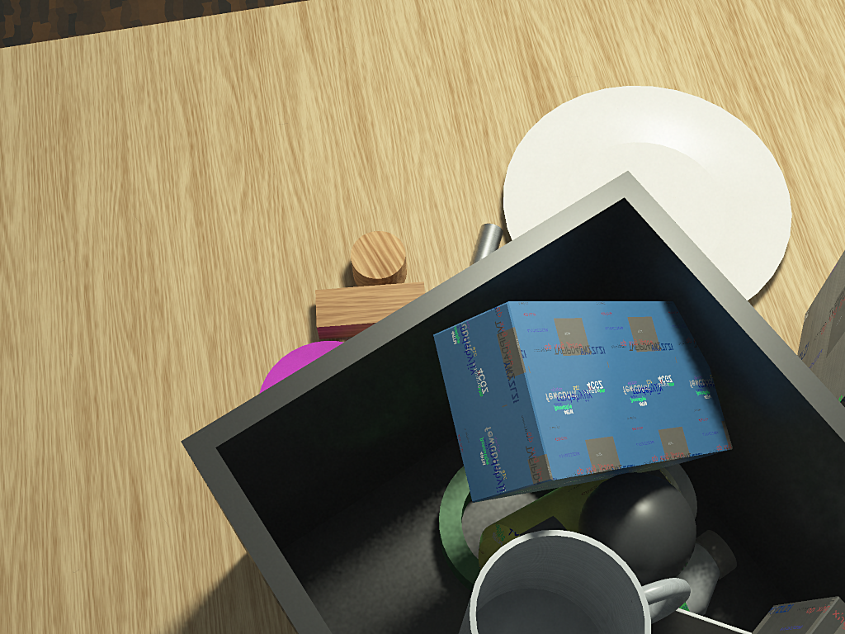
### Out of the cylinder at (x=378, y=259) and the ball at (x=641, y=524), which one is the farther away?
My answer is the cylinder.

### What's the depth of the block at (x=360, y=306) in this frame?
Its depth is about 86.0 centimeters.

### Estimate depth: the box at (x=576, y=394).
Somewhere near 59.2 centimeters.

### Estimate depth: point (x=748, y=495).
I'd say 73.6 centimeters.

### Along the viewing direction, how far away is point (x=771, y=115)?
Roughly 95.6 centimeters.

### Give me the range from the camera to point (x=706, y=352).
67.9 centimeters or so.

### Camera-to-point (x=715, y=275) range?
Around 64.0 centimeters.

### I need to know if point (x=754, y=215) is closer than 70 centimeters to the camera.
no

